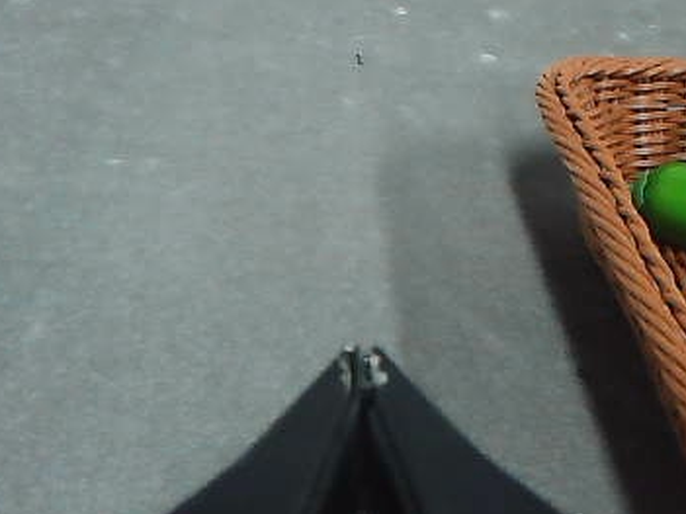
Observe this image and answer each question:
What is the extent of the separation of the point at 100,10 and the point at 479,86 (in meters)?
0.235

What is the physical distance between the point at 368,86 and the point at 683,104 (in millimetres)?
168

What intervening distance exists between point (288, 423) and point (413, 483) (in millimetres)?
20

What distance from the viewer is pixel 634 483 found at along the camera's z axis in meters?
0.268

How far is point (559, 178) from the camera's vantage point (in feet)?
1.332

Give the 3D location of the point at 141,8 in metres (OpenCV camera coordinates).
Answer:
(-0.124, -0.153, 0.540)

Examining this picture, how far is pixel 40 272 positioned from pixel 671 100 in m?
0.262

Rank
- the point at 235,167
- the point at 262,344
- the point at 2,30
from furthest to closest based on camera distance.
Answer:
the point at 2,30 → the point at 235,167 → the point at 262,344

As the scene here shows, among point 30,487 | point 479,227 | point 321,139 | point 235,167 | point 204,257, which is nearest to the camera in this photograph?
point 30,487

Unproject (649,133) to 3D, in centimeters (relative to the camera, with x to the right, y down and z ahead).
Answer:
(13.0, -5.2, 37.2)

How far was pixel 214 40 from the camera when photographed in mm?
508

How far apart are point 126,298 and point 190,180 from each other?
0.081 metres

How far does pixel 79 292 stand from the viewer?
1.065ft

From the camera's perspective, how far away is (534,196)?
1.293 ft

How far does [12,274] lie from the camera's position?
331 mm

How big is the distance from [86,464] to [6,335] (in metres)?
0.066

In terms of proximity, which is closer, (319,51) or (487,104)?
(487,104)

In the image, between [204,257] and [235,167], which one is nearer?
[204,257]

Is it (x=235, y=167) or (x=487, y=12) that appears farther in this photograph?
(x=487, y=12)

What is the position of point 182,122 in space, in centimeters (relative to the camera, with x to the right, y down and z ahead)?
(-7.8, -6.6, 42.9)

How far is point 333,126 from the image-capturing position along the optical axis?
1.430ft

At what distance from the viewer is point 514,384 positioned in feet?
0.981

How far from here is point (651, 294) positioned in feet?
0.797
